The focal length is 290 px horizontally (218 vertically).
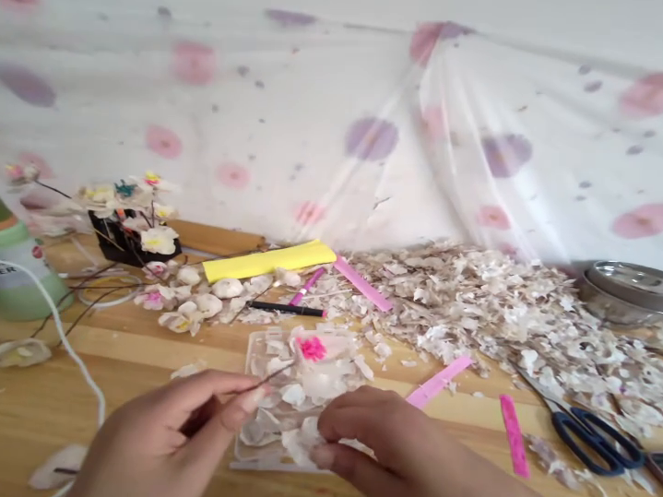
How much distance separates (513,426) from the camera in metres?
0.353

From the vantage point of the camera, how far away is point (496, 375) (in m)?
0.418

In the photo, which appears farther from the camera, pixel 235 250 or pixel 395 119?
pixel 235 250

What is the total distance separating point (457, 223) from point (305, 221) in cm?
31.4

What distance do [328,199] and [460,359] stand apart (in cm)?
43.8

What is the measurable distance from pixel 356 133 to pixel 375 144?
0.040 meters

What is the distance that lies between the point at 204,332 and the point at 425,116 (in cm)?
55.3

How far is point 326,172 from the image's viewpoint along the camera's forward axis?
0.551 m

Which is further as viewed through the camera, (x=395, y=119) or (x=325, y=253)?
(x=325, y=253)

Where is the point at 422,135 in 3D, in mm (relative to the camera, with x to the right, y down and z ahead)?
(149, -247, 475)

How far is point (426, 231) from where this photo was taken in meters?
0.603

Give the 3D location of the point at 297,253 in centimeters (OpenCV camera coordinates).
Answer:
(-7.0, 1.2, 59.8)

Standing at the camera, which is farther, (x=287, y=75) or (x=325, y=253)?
(x=325, y=253)

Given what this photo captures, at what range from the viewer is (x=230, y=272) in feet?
1.757

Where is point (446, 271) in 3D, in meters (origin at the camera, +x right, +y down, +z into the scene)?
(0.210, 0.056, 0.526)

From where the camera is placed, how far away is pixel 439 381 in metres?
0.394

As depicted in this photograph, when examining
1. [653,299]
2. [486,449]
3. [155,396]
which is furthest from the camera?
[653,299]

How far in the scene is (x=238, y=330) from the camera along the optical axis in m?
0.444

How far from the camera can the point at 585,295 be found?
56.2 centimetres

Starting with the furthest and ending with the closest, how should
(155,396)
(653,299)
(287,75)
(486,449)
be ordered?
1. (653,299)
2. (287,75)
3. (486,449)
4. (155,396)

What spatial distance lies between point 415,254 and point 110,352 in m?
0.550

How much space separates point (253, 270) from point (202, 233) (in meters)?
0.210

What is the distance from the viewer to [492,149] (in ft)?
1.555
